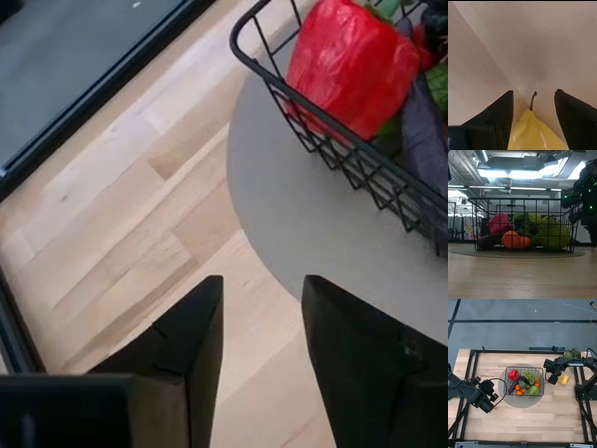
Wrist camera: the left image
Work out whether, in its camera frame, the gripper shifts up or down to point straight at the dark eggplant at (431, 148). Reply in plain English.
=> Shift up.
In this picture, how far from the camera is the dark eggplant at (431, 148)? Reply in plain English.
=> I'd say 9.8 inches.
